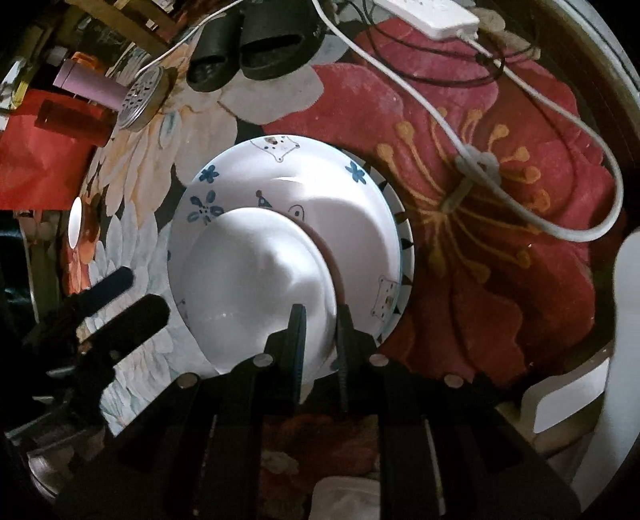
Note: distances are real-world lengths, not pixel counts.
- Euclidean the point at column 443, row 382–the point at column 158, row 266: 335 mm
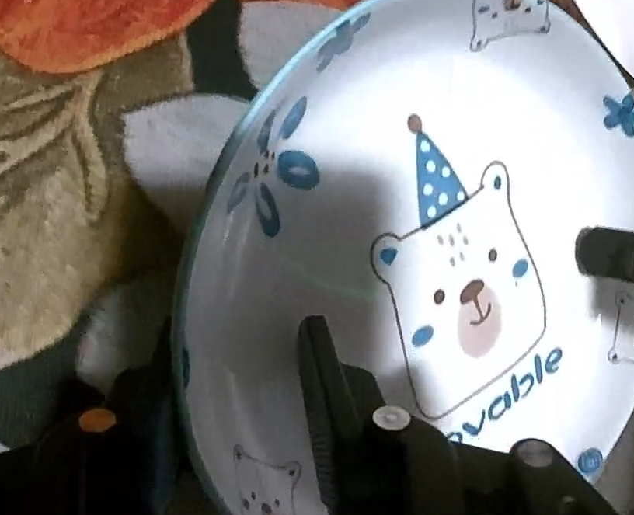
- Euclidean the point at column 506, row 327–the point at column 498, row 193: 48 mm
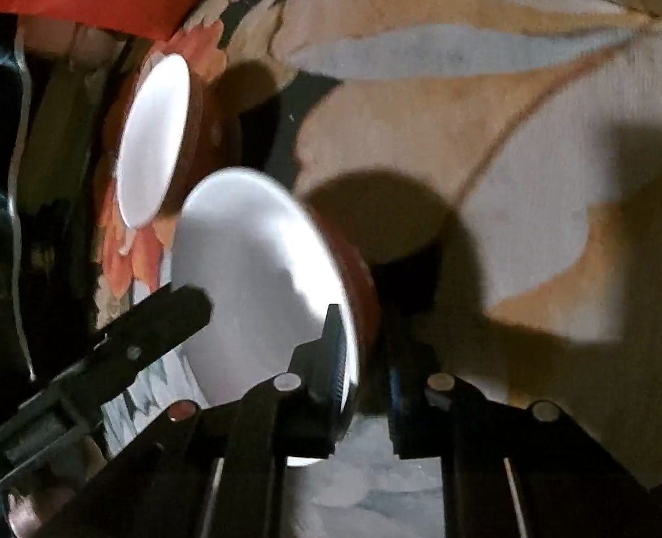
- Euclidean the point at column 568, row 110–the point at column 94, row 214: 536 mm
